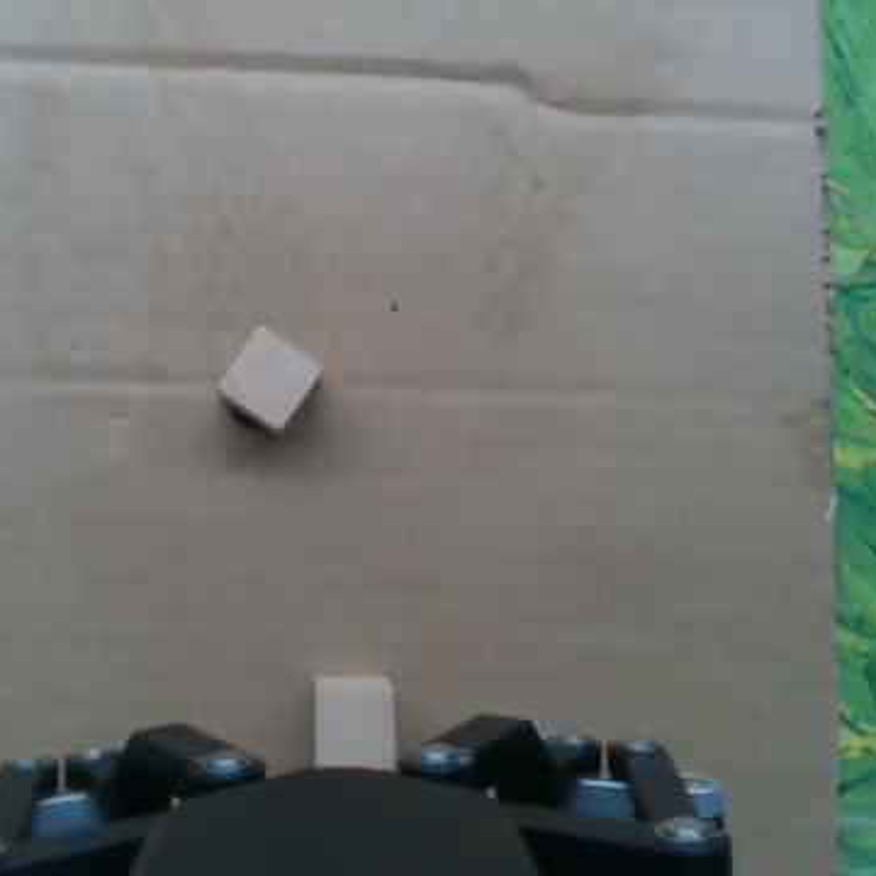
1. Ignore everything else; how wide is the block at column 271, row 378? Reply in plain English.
For the block at column 271, row 378, the width is 0.020 m.
